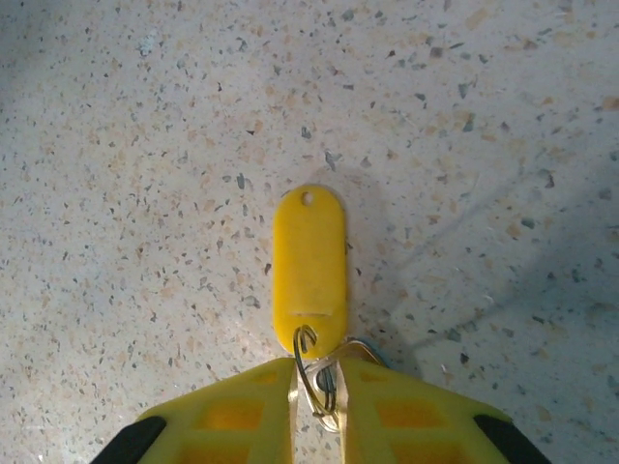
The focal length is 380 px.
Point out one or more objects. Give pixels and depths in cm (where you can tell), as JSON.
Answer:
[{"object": "yellow keyring tag", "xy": [309, 266]}, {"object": "key", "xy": [328, 380], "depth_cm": 10.3}]

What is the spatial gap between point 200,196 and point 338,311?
62 mm

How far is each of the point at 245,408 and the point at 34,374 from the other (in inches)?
5.99

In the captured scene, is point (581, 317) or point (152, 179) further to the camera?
point (152, 179)

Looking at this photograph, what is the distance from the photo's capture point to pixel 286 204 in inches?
4.38

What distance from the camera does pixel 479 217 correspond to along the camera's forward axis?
90mm

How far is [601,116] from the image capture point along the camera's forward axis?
0.080 m

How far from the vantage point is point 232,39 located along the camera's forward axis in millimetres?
126

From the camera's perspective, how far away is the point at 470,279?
0.297ft

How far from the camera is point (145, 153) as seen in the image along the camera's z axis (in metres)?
0.142

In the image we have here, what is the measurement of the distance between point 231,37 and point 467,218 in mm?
96

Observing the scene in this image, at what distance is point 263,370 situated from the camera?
8.3cm

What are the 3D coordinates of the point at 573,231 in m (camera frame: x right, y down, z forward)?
(0.057, -0.001, 0.082)

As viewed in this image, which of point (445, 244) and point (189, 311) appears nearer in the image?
point (445, 244)

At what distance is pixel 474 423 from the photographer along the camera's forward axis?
0.200ft

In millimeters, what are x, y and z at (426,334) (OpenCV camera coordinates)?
(29, 25, 95)

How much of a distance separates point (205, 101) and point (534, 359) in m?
0.123

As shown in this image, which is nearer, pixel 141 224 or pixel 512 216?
pixel 512 216
